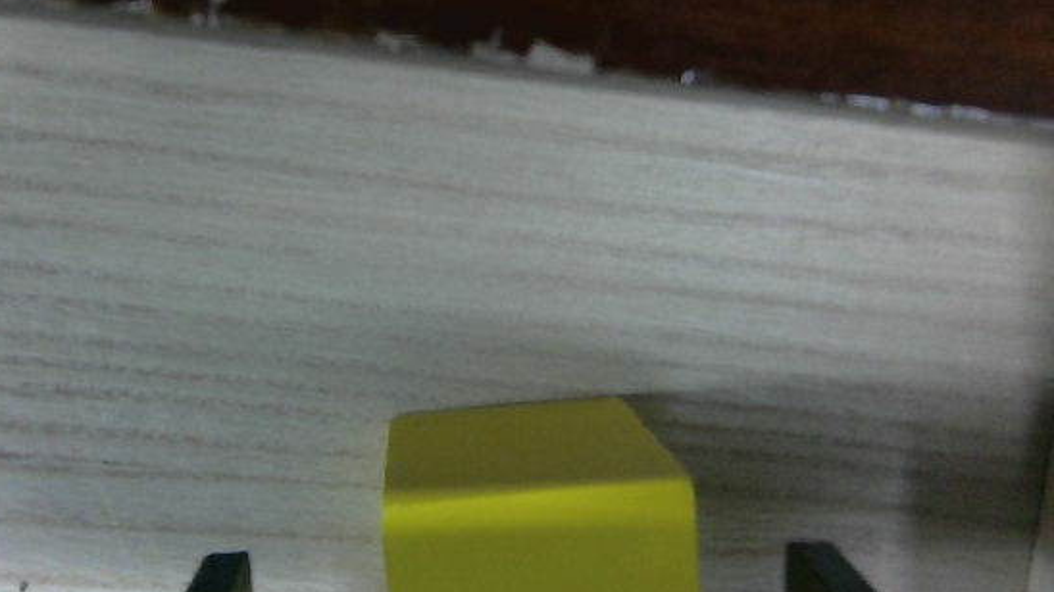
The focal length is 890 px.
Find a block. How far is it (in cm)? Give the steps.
Position in the image: (539, 519)
Edges: (386, 563), (694, 550)
Apparent size = sqrt((694 - 386)**2 + (563 - 550)**2) = 308 px
Physical size ~ 5.0 cm
Distance = focal length * physical size / apparent size = 890 * 5.0 / 308 = 14.4 cm
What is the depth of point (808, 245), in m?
0.188
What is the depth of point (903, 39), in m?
0.097
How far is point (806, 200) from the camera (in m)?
0.187
